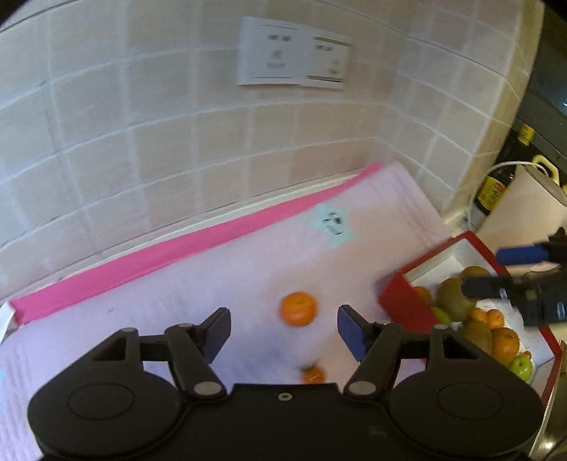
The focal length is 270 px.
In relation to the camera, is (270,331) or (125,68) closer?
(125,68)

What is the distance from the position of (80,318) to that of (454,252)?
0.592m

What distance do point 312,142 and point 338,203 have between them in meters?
0.111

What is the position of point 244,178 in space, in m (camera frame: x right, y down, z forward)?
(-0.059, -0.099, 0.365)

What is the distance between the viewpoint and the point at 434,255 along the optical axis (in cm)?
34.1

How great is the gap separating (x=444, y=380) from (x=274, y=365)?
0.757 ft

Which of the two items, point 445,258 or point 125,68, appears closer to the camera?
point 125,68

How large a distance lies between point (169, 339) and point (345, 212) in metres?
0.380

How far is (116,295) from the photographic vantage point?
0.889ft

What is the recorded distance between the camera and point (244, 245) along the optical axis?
36.0 centimetres

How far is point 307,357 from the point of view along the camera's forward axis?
27.3cm

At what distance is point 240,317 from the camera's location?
0.963ft

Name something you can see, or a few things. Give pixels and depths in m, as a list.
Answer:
- dark sauce bottle (496, 191): 0.490 m
- red-rimmed box (400, 301): 0.300 m
- smaller orange fruit (313, 374): 0.244 m
- mandarin (298, 308): 0.286 m
- pink mat (198, 280): 0.313 m

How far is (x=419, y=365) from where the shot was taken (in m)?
0.271

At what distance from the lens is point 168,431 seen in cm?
4.2

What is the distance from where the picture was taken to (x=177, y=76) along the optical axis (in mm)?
210

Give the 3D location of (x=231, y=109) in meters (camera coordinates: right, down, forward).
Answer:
(-0.063, -0.164, 0.276)

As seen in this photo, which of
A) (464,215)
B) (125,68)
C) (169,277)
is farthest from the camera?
(464,215)
